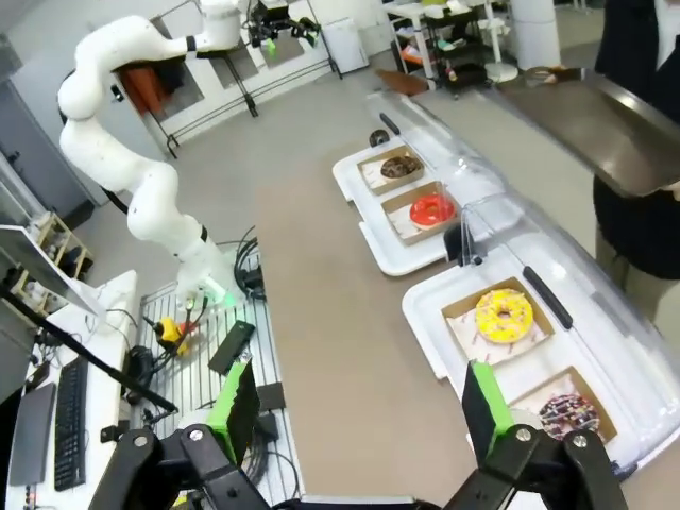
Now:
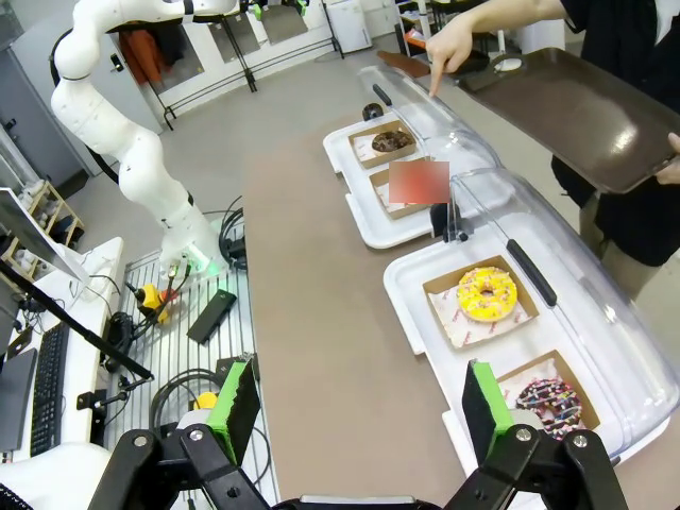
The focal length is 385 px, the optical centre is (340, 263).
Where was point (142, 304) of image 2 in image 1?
[161, 337]
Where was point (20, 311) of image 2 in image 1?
[36, 346]
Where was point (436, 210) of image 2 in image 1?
[449, 236]
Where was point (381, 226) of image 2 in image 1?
[396, 253]
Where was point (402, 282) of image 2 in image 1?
[420, 307]
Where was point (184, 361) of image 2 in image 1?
[206, 393]
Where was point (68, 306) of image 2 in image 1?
[85, 340]
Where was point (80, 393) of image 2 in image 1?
[103, 427]
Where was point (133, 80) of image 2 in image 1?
[134, 109]
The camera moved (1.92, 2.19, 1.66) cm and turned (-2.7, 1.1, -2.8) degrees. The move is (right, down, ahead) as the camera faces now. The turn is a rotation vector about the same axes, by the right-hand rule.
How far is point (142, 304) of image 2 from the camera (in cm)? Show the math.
In image 1: (161, 337)
Lens distortion: too large to triangulate
Estimated depth: about 92.4 cm
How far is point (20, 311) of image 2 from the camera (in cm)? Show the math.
In image 1: (36, 346)
Lens distortion: too large to triangulate
Estimated depth: about 108.2 cm
